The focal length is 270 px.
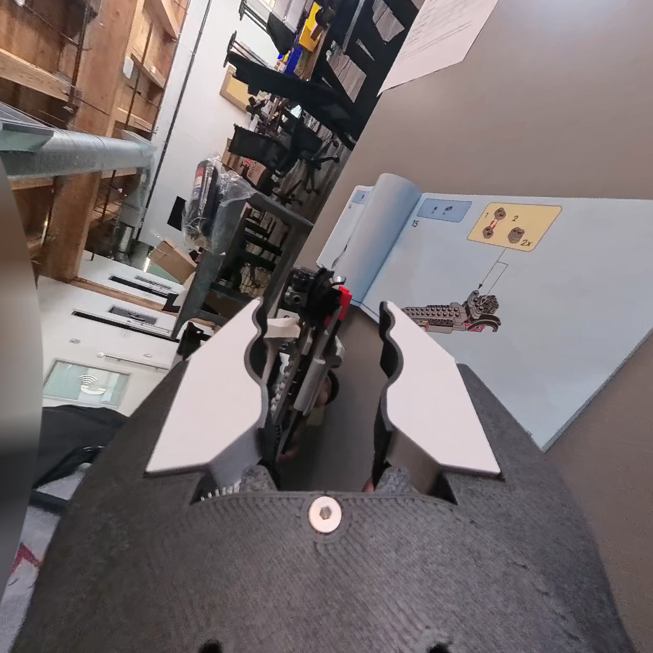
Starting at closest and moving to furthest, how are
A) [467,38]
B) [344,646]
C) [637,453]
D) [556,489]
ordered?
[344,646]
[556,489]
[637,453]
[467,38]

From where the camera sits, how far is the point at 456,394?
0.266 feet

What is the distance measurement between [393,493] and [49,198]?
6453mm

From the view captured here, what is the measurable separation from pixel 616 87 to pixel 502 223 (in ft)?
0.275

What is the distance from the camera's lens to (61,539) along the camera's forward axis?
0.163 feet

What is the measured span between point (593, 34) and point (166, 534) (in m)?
0.324

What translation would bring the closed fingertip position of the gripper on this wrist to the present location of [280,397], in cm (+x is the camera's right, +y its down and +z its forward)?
(-2.6, 5.7, 1.2)

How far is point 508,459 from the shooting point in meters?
0.065

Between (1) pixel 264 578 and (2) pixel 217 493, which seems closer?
(1) pixel 264 578

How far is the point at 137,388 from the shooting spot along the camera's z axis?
4.252 m

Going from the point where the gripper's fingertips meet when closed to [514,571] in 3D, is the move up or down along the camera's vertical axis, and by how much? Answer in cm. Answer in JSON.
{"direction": "down", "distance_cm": 5.4}

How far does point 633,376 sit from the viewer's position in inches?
4.52

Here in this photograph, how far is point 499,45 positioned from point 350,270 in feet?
0.763

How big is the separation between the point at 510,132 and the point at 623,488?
0.755 feet

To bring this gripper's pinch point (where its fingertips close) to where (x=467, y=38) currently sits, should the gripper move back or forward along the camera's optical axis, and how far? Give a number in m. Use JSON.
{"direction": "forward", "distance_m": 0.131}

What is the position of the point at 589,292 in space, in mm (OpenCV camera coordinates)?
(129, -16, 134)

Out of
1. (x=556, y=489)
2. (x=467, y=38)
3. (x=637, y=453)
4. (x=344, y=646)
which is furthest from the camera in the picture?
(x=467, y=38)

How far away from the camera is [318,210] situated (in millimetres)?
3001

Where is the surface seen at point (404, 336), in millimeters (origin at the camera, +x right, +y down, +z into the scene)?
(30, 4, 106)

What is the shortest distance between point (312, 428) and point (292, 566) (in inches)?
10.64

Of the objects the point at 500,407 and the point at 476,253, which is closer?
the point at 500,407

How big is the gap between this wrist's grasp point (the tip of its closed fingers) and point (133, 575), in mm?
126

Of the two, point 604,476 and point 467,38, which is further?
point 467,38

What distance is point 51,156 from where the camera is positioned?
2771 mm

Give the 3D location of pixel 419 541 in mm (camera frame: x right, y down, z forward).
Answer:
(16, 37, 47)

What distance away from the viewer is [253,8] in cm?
468.5

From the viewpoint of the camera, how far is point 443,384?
0.085m
